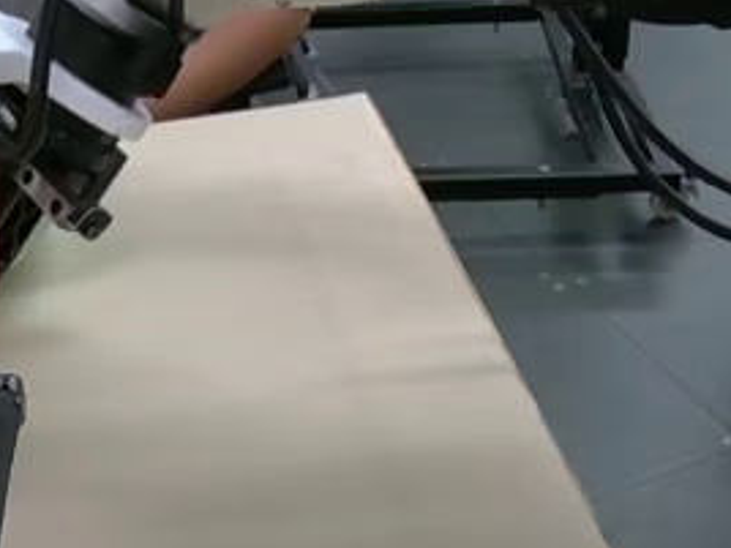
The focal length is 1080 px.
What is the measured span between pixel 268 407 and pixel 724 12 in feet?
0.664

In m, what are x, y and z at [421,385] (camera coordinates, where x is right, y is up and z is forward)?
(0.020, -0.042, 0.402)

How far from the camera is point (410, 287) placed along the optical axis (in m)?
0.461

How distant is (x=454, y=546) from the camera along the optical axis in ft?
1.084

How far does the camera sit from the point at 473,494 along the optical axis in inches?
13.77

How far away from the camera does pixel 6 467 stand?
9.6 centimetres

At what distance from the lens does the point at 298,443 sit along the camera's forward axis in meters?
0.377

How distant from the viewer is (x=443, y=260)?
0.479 metres

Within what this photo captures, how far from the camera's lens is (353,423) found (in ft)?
1.262

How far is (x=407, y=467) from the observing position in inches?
14.30

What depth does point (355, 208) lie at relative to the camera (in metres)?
0.528

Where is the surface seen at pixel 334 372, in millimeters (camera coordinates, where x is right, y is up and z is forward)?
(-13, -38, 411)

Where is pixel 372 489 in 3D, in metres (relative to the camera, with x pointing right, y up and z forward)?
(0.002, -0.072, 0.354)
